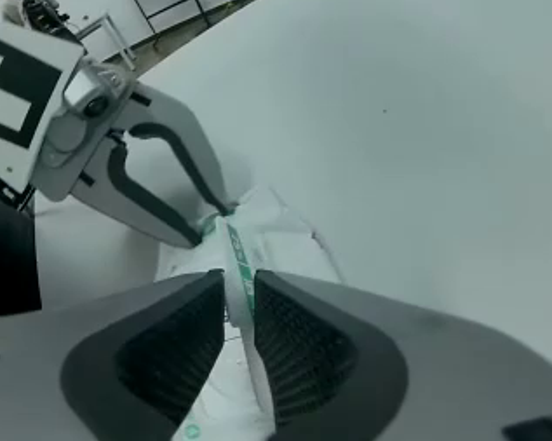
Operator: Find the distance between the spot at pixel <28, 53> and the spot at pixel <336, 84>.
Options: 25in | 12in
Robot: 12in
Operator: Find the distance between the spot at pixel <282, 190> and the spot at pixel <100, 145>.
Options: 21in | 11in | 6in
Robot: 6in
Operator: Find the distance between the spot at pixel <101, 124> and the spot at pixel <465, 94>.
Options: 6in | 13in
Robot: 13in
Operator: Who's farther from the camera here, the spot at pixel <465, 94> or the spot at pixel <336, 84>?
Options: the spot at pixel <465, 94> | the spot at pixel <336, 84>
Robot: the spot at pixel <336, 84>
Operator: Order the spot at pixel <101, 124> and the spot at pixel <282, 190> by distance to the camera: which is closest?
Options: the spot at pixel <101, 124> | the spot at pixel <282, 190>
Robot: the spot at pixel <101, 124>
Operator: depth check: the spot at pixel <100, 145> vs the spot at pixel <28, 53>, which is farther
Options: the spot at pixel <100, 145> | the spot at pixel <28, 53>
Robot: the spot at pixel <100, 145>
